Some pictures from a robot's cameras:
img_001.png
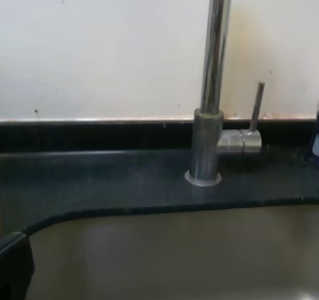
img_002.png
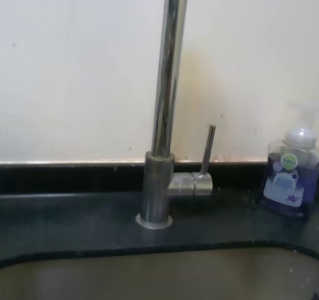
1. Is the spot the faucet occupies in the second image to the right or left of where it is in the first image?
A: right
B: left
B
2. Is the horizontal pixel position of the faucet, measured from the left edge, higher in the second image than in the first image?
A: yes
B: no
B
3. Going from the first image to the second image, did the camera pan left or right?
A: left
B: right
B
